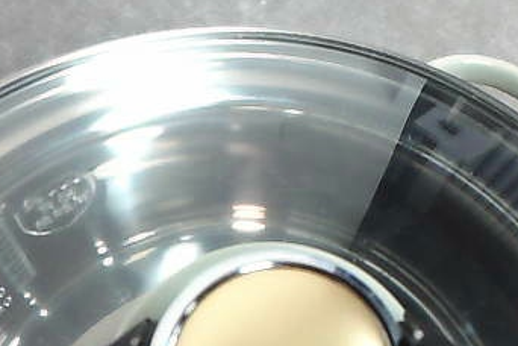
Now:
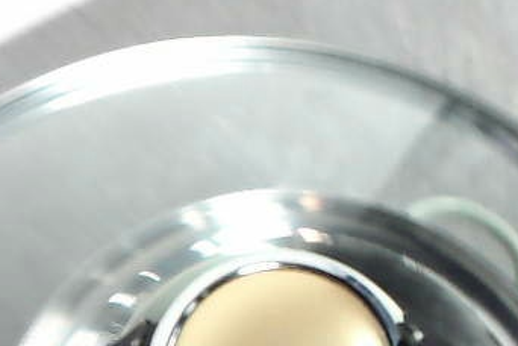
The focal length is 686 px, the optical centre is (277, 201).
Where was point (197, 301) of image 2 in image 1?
moved
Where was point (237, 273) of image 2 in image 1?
moved
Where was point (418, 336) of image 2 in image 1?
on the gripper
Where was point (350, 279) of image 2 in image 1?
moved
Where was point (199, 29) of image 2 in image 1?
out of view
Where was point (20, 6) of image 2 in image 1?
out of view
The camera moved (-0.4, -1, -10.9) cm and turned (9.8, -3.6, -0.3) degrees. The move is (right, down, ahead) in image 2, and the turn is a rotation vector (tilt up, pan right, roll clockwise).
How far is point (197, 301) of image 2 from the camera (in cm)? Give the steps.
Same point in image 1: it moved, so can't triangulate
Depth: about 11.5 cm
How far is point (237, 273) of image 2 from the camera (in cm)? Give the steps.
Same point in image 1: it moved, so can't triangulate
Depth: about 11.7 cm
